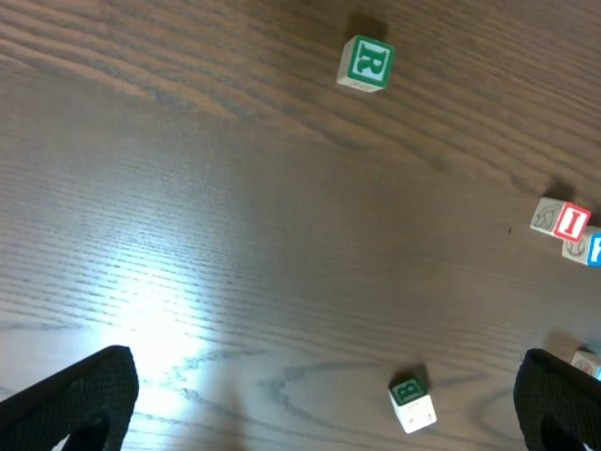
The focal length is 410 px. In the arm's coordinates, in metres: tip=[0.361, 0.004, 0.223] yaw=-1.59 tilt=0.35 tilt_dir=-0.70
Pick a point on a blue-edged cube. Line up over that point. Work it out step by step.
Blue-edged cube: pixel (592, 251)
Spot straight below the gripper: (254, 213)
Error right in the picture ≈ 0.293 m
Error up in the picture ≈ -0.035 m
Picture right, in the arm's axes = (cos(yaw), sin(yaw)) = (cos(-1.59), sin(-1.59)) = (-0.019, -1.000)
Picture up, in the arm's axes = (-sin(yaw), cos(yaw)) = (1.000, -0.019)
Move = error right × picture right + error up × picture up = 0.293 × (-0.019, -1.000) + (-0.035) × (1.000, -0.019) = (-0.041, -0.292) m
New position = tip + move = (0.361, 0.004) + (-0.041, -0.292) = (0.320, -0.288) m
Length of the move = √((-0.041)² + (-0.292)²) = 0.295 m
Lined up before moving (within 0.02 m)? 0.295 ≥ 0.02, so no
